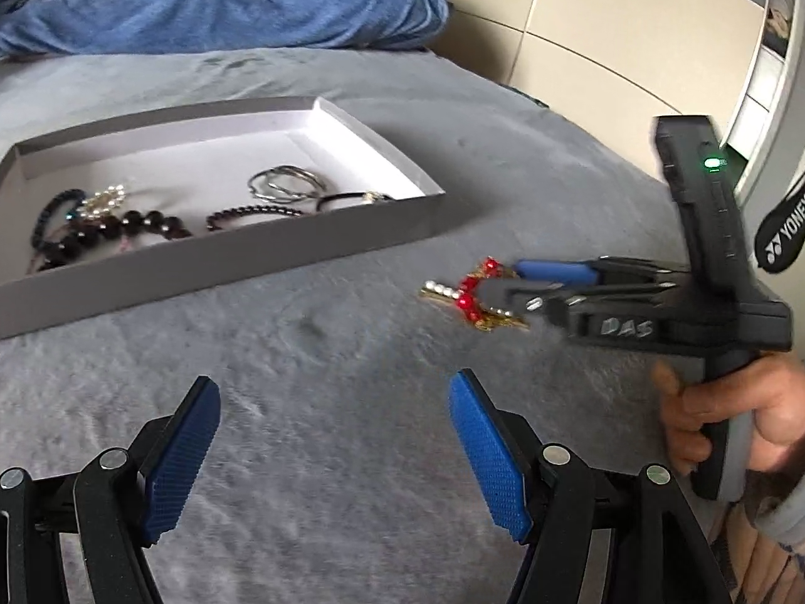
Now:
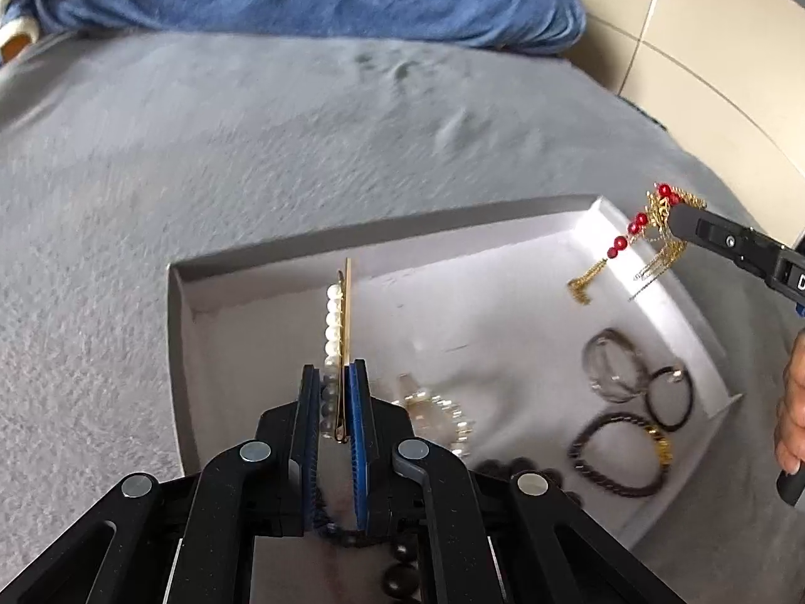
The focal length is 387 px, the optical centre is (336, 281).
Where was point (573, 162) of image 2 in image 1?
[360, 103]
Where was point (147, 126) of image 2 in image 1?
[39, 110]
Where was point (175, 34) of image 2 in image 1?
[82, 56]
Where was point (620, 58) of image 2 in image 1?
[507, 49]
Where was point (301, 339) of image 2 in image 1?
[71, 180]
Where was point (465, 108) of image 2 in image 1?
[271, 79]
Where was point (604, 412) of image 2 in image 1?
[255, 205]
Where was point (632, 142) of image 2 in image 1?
[461, 96]
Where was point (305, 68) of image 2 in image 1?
[160, 69]
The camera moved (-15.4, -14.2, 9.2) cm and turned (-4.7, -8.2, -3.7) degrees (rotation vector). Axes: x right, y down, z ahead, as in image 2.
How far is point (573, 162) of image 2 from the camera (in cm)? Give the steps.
In image 1: (360, 103)
Lens distortion: too large to triangulate
Depth by eye ≈ 36.8 cm
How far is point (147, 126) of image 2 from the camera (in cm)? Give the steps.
In image 1: (39, 110)
Lens distortion: too large to triangulate
Depth by eye ≈ 31.1 cm
